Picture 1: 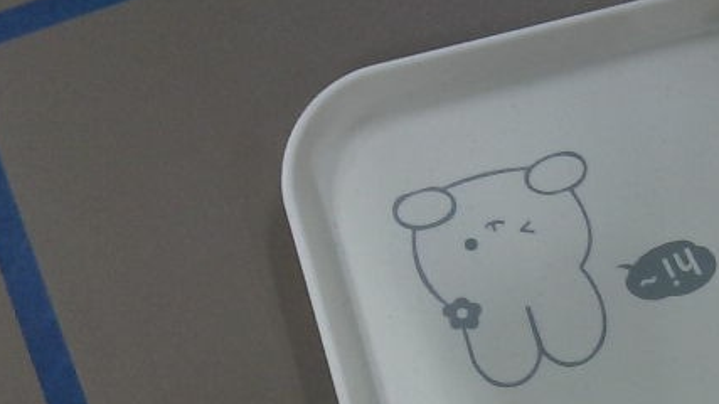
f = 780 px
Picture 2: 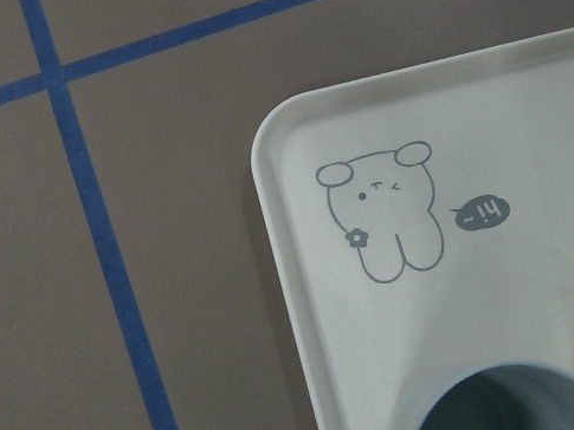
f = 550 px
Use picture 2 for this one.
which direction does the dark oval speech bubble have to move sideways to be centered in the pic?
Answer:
left
